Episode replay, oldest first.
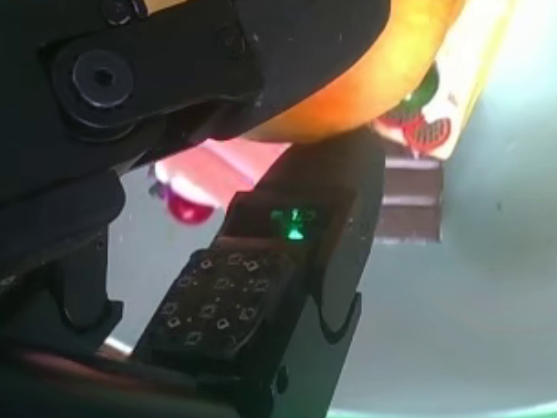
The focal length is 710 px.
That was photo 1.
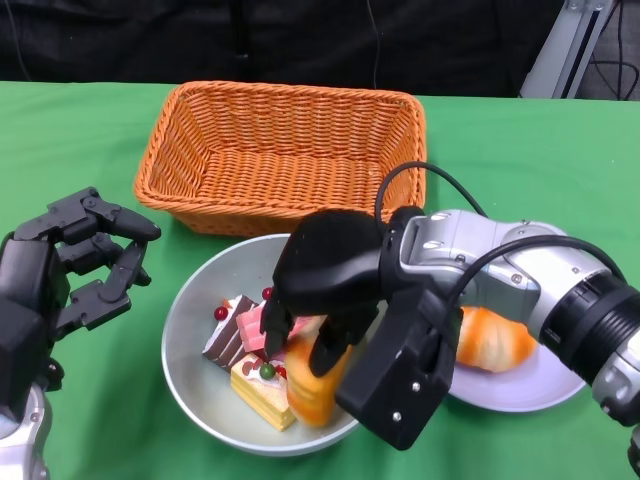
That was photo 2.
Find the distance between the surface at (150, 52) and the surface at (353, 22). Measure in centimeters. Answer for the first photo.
3 centimeters.
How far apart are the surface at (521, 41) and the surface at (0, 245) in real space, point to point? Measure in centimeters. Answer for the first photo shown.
17 centimeters.
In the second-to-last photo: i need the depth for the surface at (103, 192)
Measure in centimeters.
8 centimeters.
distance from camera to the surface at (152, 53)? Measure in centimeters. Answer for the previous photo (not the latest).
8 centimeters.
